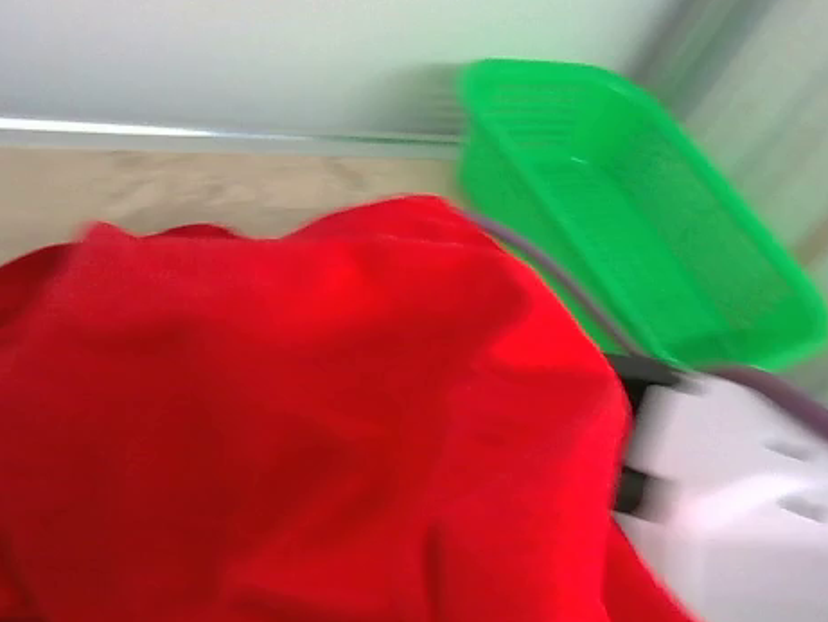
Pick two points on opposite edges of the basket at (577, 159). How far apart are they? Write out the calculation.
Real size ~ 38.7 cm
Edge pixels: (463, 69), (805, 353)
Apparent size = sqrt((805 - 463)**2 + (353 - 69)**2) = 445 px
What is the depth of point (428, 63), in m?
0.71
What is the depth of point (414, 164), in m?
0.67
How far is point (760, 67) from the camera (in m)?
0.72
